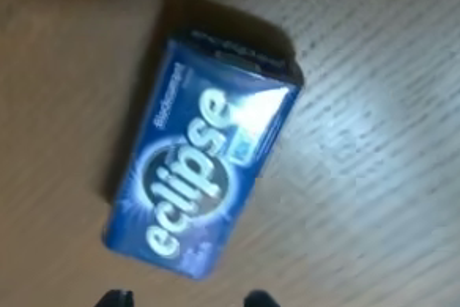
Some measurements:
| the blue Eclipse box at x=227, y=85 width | 1.5 inches. |
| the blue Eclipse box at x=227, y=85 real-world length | 3.0 inches. |
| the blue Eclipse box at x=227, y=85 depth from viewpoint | 5.4 inches. |
